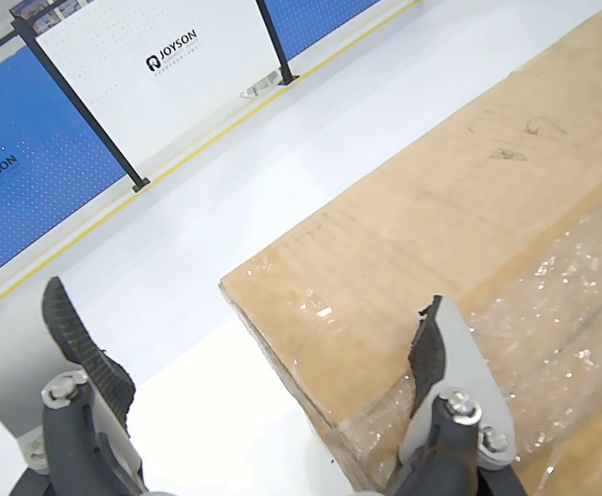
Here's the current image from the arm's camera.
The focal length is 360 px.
Need depth of point (331,61) from the camera.
Answer:
3.02m
the depth at point (121,183)?
Answer:
2.63m
Is the camera closer to point (238,96) than to point (319,126)?
Answer:
nope
Let me know the depth of point (331,12).
Answer:
3.07m
What distance separates point (177,136) from the camera?
Answer:
2.72m
Give the 3D distance separating point (238,96) and point (331,61).
Answer:
0.79m
Depth to point (1,96), please.
Answer:
2.04m
